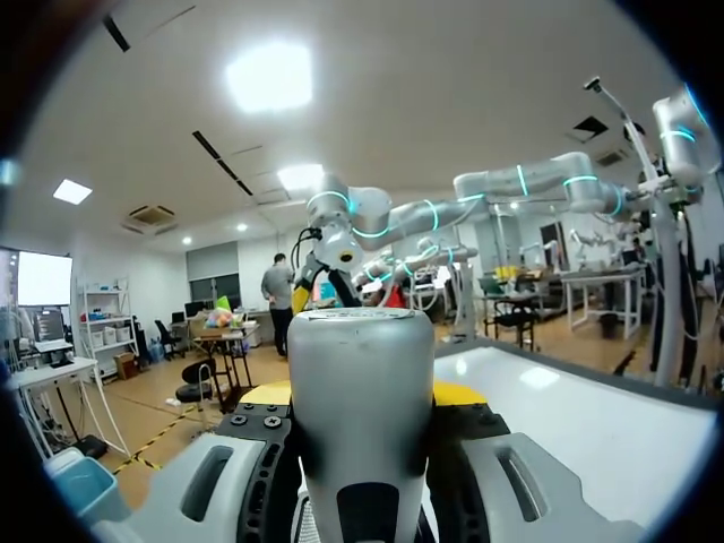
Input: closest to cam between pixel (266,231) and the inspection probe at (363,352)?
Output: inspection probe at (363,352)
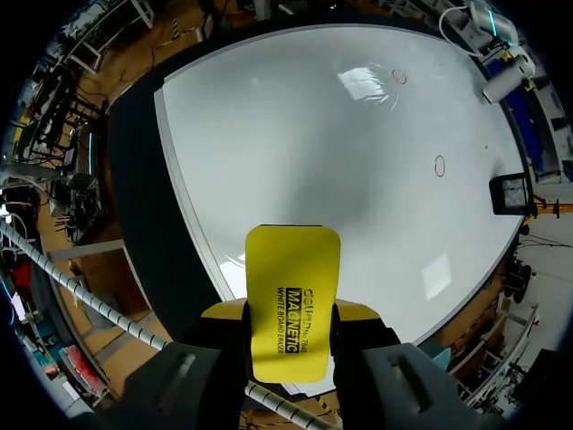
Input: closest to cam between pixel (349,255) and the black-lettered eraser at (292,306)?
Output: black-lettered eraser at (292,306)
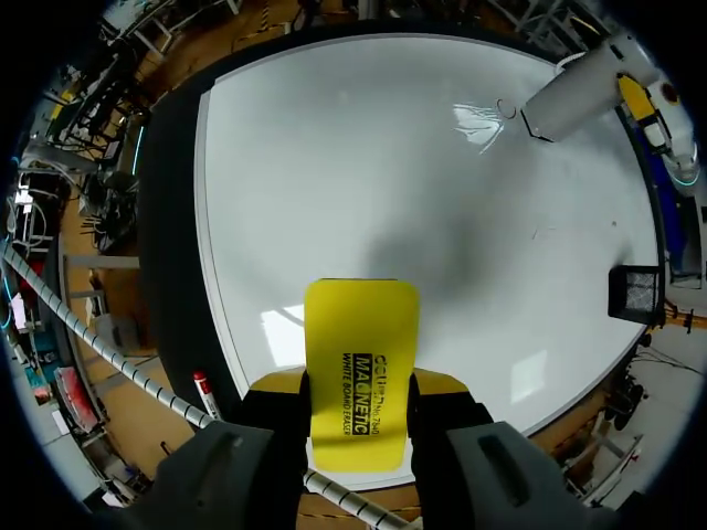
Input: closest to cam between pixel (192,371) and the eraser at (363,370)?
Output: eraser at (363,370)
